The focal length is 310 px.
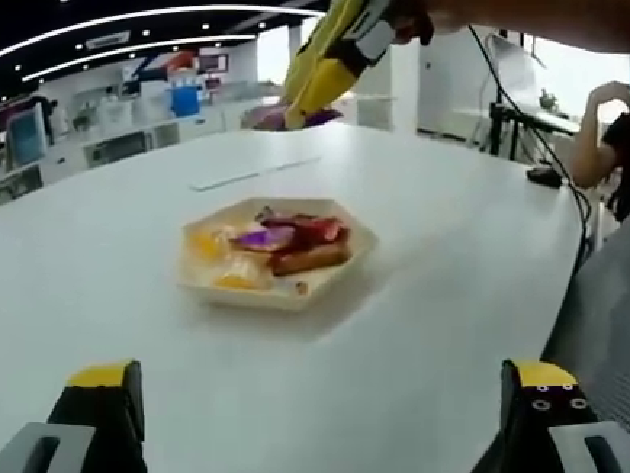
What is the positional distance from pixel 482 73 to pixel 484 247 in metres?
4.626

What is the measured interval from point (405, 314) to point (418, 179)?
0.390m

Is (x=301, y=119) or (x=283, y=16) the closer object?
(x=301, y=119)

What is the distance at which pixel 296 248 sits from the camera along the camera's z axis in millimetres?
321

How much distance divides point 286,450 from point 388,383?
0.279 feet

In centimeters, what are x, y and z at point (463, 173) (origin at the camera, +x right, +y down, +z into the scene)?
(33.0, -14.0, 61.5)

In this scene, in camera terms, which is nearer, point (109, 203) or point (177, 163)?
point (109, 203)

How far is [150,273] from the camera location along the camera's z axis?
1.056 feet

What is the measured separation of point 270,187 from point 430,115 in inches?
191.41

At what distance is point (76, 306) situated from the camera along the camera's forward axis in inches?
10.27

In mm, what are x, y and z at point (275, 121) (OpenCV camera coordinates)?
(-32, -92, 233)

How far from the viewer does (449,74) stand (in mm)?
4000

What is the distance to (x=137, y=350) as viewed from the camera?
0.219m

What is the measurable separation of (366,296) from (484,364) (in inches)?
4.97

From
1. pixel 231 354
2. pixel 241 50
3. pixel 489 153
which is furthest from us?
pixel 241 50

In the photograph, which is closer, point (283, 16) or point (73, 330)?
point (73, 330)

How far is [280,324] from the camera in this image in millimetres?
254

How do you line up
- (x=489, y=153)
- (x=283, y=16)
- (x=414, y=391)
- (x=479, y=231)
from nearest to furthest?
(x=414, y=391)
(x=479, y=231)
(x=489, y=153)
(x=283, y=16)

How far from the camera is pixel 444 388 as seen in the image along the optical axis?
0.186m

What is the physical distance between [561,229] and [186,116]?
98.41 inches

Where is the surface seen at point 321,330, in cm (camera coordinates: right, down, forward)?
(0.5, 7.8, 24.7)

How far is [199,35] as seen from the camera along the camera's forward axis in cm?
526.4

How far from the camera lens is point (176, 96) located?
2187mm
